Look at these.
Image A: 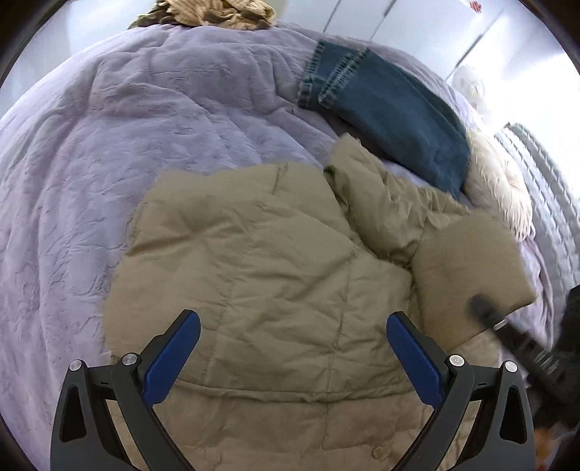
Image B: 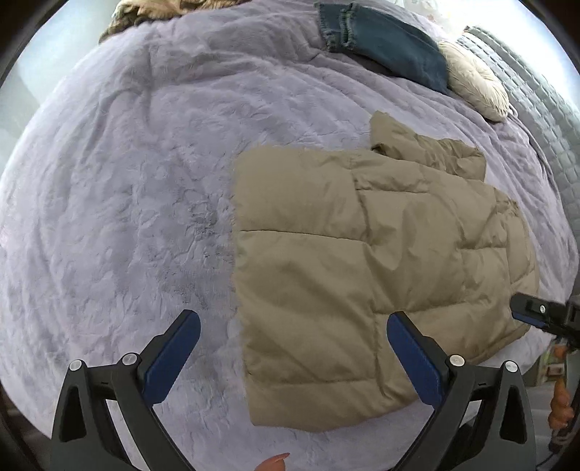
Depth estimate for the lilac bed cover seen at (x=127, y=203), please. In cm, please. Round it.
approx. 22 centimeters
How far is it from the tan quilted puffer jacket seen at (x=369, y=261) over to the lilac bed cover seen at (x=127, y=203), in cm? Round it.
approx. 28 centimeters
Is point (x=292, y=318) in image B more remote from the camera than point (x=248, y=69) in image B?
no
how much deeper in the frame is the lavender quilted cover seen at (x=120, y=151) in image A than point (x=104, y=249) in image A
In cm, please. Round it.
approx. 4 centimeters
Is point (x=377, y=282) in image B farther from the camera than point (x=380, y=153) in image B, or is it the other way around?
point (x=380, y=153) in image B
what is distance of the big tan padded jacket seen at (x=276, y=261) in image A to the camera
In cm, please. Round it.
approx. 18 centimeters
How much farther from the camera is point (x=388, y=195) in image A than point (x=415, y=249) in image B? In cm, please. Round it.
6 centimeters
